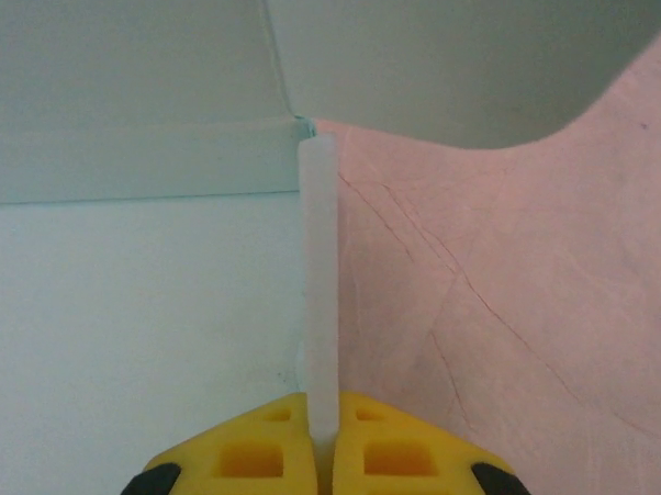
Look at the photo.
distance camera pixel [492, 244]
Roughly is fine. approximately 11 cm
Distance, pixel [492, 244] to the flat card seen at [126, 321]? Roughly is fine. approximately 10 cm
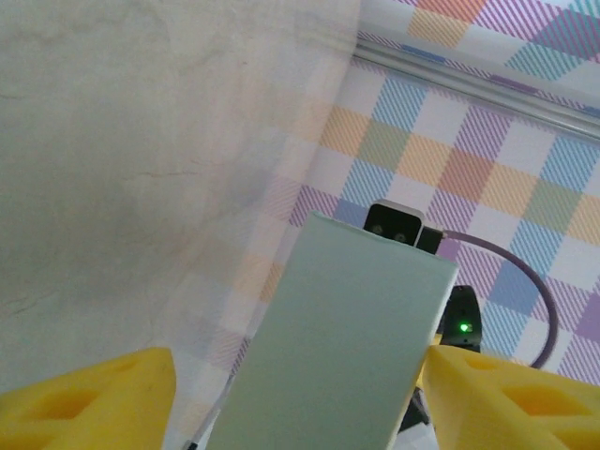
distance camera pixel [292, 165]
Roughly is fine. approximately 50 cm
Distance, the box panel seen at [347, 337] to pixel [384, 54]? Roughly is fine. approximately 75 cm
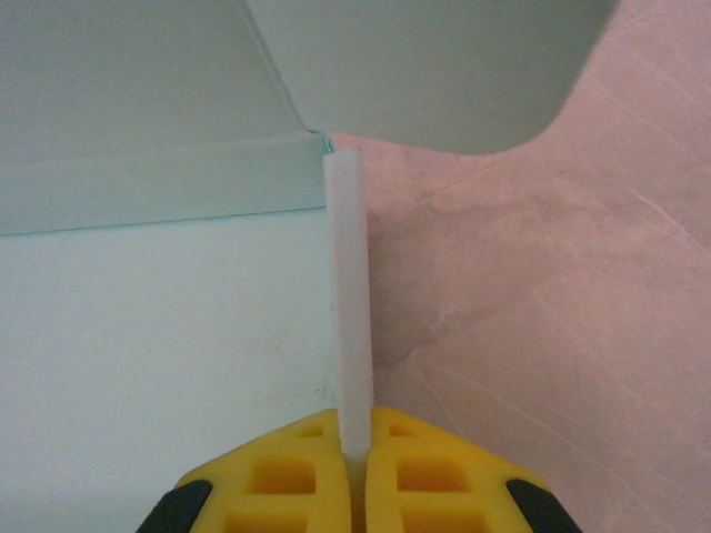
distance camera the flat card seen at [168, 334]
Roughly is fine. approximately 13 cm
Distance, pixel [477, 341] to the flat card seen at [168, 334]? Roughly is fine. approximately 9 cm
